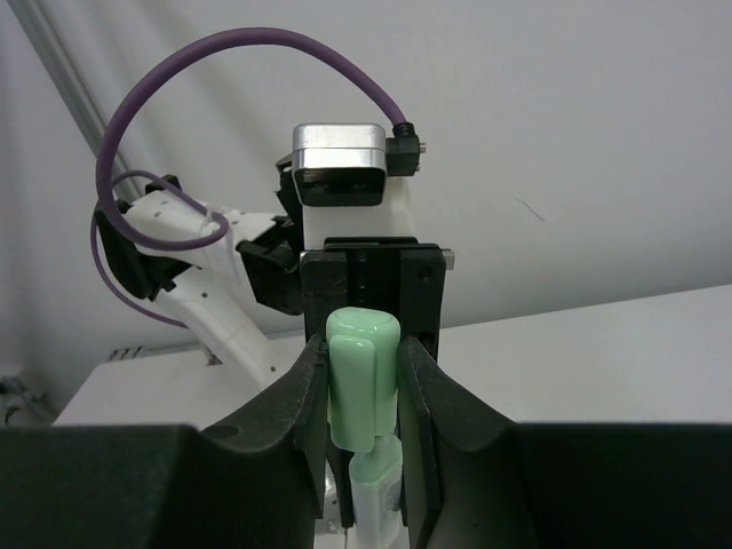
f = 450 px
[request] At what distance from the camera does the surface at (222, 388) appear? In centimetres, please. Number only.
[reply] 82.2
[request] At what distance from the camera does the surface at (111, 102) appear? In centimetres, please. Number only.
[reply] 72.5
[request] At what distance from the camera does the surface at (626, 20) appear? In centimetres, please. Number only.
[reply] 63.6
